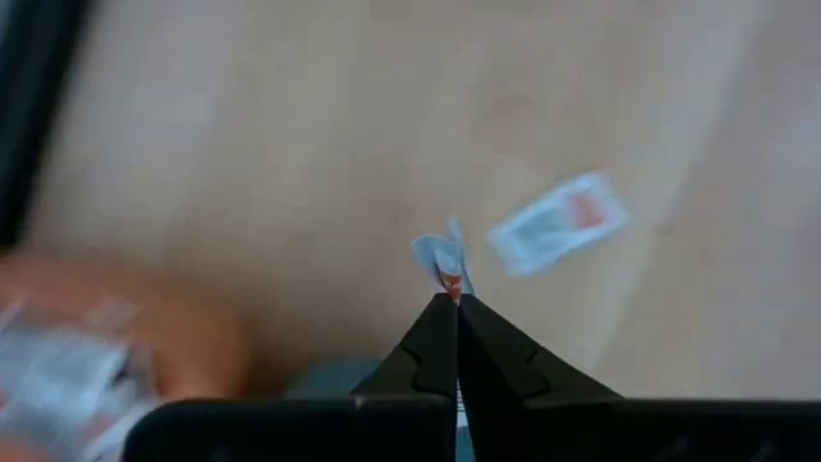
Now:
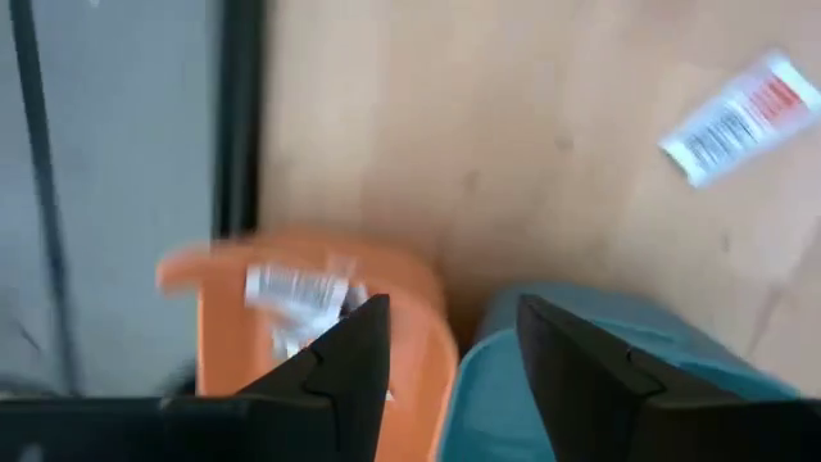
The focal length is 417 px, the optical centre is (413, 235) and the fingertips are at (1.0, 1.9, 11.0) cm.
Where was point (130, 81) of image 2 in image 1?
out of view
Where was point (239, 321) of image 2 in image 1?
out of view
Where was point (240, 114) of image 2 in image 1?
[17, 110]
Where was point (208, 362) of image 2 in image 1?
out of view
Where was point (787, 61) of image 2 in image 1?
[600, 180]
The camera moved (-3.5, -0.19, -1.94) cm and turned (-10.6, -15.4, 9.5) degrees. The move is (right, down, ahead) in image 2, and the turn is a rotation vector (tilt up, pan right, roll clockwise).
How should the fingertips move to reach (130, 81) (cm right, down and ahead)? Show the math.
In image 1: out of view, so can't triangulate
Depth by eye ≈ 24.2 cm
Right of the camera ≈ -16.7 cm
Down from the camera ≈ -9.1 cm
From the fingertips = (right, down, depth) - fingertips = (-16.7, -9.1, 24.2) - (1.0, 1.9, 11.0) = (-17.7, -11.0, 13.2) cm
Between the fingers? no
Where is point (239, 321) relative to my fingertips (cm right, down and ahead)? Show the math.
In image 1: out of view, so can't triangulate
Depth by eye ≈ 26.4 cm
Right of the camera = (x - centre x) * depth / focal length = (239 - 413) * 26.4 / 417 = -11.0 cm
Down from the camera = (y - centre y) * depth / focal length = (321 - 235) * 26.4 / 417 = 5.4 cm
From the fingertips = (right, down, depth) - fingertips = (-11.0, 5.4, 26.4) - (1.0, 1.9, 11.0) = (-12.0, 3.5, 15.4) cm
Between the fingers? no
